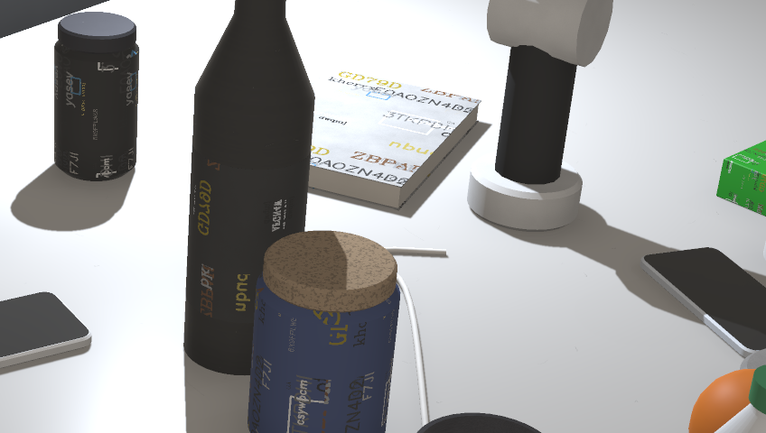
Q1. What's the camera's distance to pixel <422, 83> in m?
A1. 1.56 m.

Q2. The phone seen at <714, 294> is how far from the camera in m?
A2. 1.20 m.

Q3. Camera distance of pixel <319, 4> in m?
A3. 1.75 m.

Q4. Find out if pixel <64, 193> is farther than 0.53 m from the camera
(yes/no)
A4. Yes.

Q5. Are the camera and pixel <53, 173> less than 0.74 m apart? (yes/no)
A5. No.

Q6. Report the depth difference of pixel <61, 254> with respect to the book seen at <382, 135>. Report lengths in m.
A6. -0.20 m.

